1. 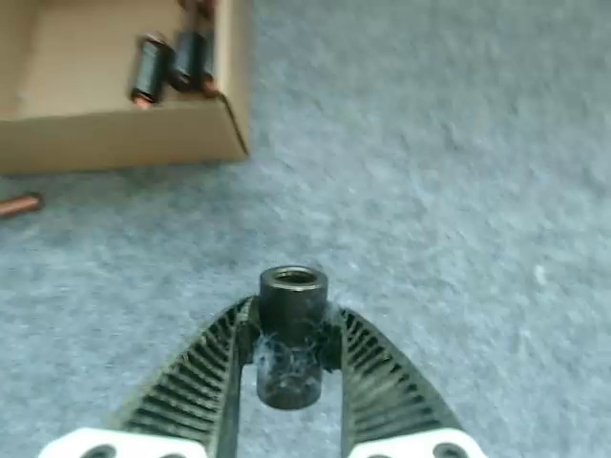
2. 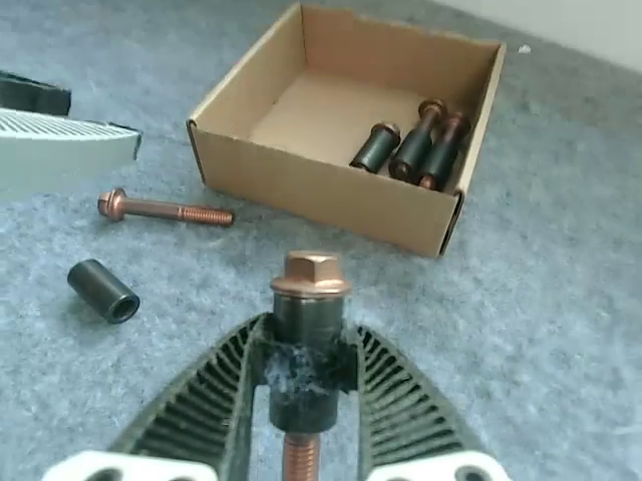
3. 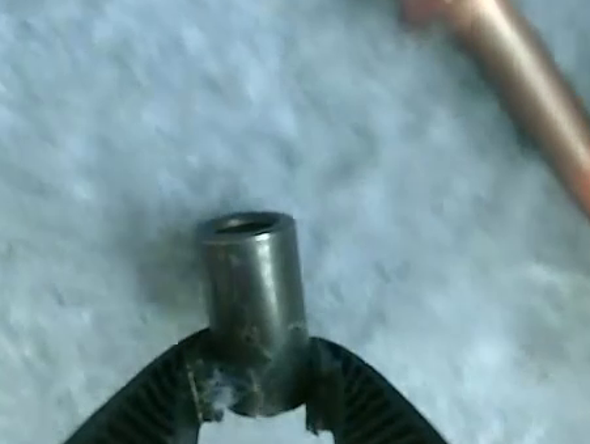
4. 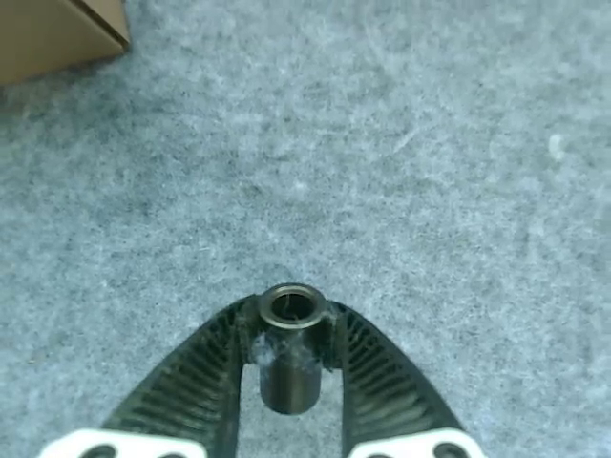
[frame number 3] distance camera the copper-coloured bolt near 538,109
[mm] 98 millimeters
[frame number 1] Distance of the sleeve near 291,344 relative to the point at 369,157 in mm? 155 millimeters
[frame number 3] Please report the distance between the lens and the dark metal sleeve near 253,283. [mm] 103 millimeters
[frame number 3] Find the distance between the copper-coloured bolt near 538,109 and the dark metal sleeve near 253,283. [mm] 56 millimeters
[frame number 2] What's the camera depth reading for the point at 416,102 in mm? 340 millimeters
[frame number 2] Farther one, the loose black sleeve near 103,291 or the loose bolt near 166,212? the loose bolt
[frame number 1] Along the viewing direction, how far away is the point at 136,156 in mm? 241 millimeters
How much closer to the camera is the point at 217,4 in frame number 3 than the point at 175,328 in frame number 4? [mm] 65 millimeters
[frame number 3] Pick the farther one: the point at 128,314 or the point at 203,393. the point at 128,314
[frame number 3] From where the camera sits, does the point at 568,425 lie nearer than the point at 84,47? nope
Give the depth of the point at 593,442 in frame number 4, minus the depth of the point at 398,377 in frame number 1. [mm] 57 millimeters
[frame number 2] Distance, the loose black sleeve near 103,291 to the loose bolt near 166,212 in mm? 60 millimeters
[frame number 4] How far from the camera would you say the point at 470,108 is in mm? 159 millimeters
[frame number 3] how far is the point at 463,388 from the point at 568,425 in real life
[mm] 27 millimeters
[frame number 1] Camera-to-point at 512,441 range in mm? 187 millimeters
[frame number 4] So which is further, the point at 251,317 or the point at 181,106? the point at 181,106
